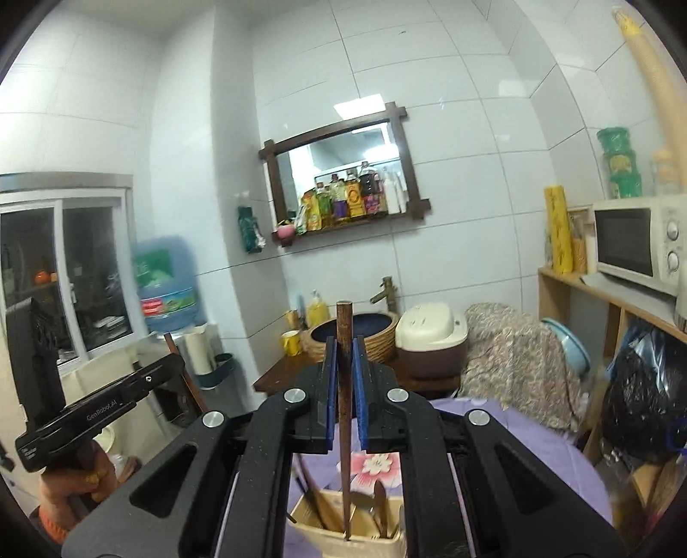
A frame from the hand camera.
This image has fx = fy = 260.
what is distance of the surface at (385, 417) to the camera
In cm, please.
7.0
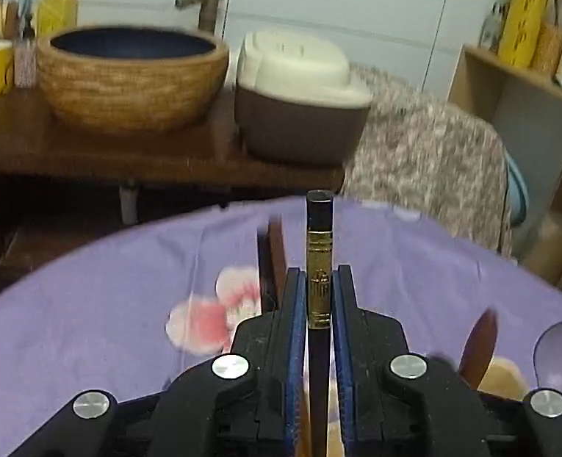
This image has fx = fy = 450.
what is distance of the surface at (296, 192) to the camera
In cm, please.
75.9
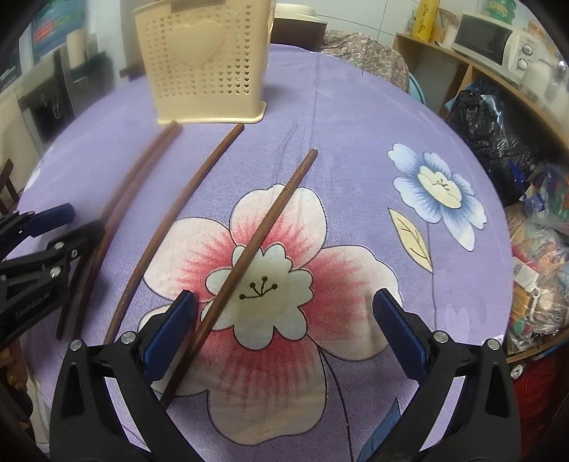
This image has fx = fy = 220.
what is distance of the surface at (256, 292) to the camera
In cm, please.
11.8
